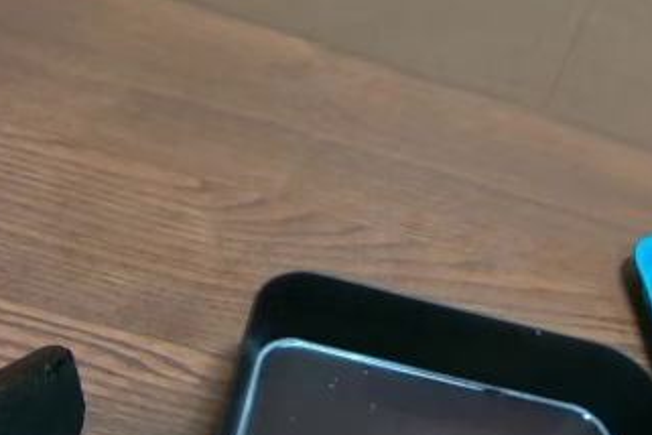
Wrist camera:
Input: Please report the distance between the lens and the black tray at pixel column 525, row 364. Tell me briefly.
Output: Looks like 31.0 centimeters.
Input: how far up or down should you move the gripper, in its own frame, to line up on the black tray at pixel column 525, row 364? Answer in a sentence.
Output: Move 15.5 centimeters down.
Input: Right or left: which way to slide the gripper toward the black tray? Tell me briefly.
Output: Right!
